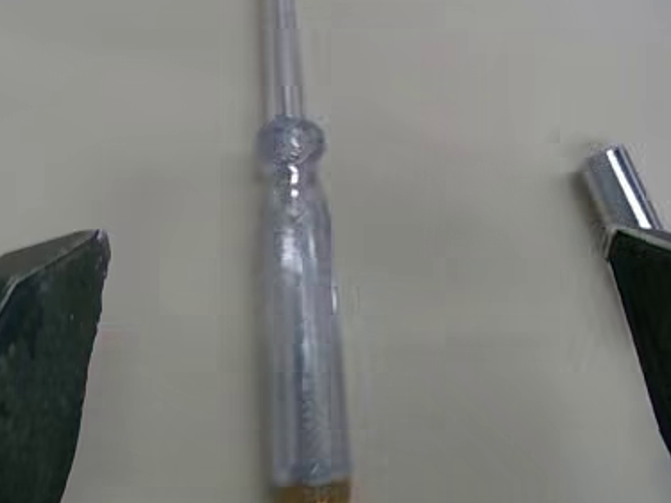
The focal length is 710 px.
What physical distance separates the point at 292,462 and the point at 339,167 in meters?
0.054

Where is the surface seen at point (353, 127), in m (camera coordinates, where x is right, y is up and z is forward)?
(0.003, 0.024, 0.136)

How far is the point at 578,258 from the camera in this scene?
129 millimetres

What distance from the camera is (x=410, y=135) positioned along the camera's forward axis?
0.445 ft

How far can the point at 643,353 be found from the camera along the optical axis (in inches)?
3.54

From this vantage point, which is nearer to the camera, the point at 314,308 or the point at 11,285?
the point at 11,285

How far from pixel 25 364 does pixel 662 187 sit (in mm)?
115

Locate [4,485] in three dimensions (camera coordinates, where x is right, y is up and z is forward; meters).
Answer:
(-0.031, -0.022, 0.065)

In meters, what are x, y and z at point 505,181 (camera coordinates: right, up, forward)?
(0.032, 0.013, 0.134)

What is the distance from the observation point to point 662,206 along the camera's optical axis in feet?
0.431

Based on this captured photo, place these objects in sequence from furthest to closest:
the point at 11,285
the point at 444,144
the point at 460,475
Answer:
the point at 444,144
the point at 460,475
the point at 11,285

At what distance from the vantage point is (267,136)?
0.135 meters

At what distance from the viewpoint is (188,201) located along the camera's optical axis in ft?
0.430

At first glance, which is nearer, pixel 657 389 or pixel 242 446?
pixel 657 389

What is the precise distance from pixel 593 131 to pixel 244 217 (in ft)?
0.231

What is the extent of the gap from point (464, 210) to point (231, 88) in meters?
0.052

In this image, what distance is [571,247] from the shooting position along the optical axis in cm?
13.0

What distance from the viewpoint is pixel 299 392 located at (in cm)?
12.0

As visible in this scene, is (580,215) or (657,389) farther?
(580,215)

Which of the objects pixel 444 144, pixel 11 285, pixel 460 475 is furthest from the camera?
pixel 444 144

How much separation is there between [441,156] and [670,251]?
0.058m

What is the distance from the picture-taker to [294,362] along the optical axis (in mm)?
122
